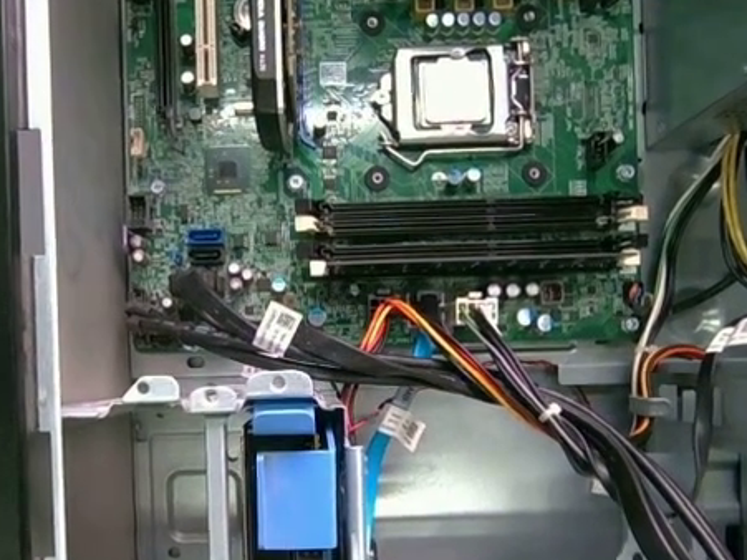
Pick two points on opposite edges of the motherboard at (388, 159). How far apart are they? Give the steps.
Real size ~ 24.6 cm
Opposite edges: (126, 159), (638, 159)
Apparent size = 638 - 126 = 512 px
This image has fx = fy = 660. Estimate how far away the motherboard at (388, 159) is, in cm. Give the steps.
Depth = focal length * real size / apparent size = 660 * 24.6 / 512 = 31.7 cm
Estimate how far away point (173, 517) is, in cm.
33.0
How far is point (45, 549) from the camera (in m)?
0.165
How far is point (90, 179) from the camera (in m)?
0.261
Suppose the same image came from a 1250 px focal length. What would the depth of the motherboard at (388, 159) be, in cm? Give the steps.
Depth = focal length * real size / apparent size = 1250 * 24.6 / 512 = 60.1 cm
